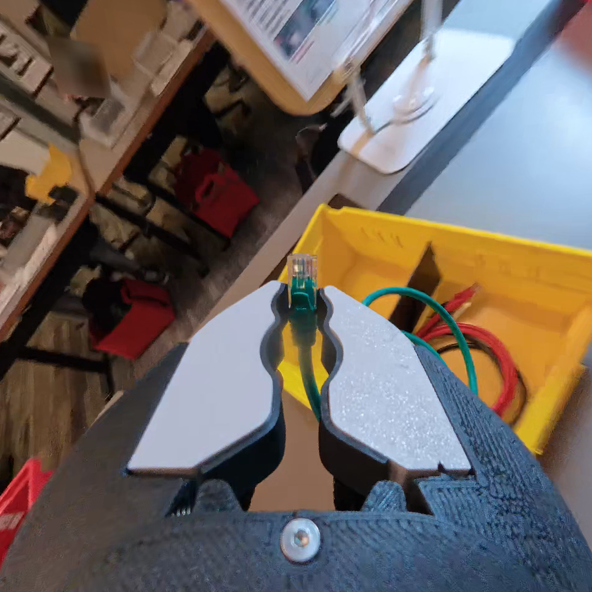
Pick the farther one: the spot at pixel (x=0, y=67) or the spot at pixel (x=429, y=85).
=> spot at pixel (x=0, y=67)
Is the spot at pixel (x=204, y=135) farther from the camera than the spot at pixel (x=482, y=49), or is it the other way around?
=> spot at pixel (x=204, y=135)
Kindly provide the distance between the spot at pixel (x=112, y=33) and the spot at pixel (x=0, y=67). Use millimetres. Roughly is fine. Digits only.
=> 1243
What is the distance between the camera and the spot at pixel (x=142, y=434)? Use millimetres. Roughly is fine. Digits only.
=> 69
